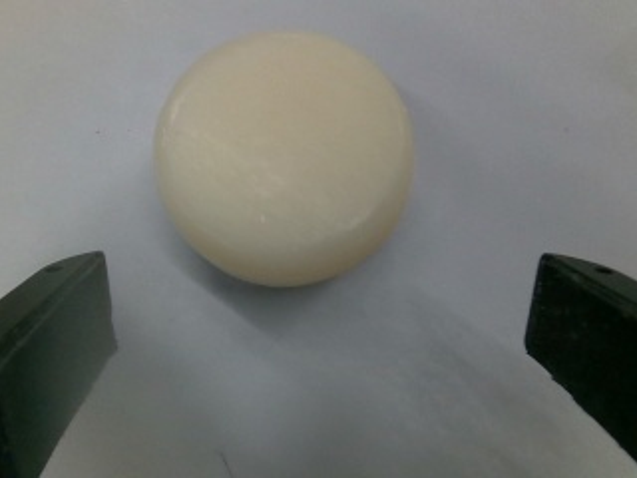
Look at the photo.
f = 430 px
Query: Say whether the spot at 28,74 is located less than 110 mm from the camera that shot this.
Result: No
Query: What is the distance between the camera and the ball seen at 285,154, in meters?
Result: 0.101 m
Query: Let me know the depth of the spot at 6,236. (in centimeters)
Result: 12.7 cm
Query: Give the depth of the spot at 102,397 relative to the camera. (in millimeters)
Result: 119 mm
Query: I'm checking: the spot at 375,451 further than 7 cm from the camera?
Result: Yes
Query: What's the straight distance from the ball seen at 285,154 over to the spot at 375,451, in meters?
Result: 0.085 m
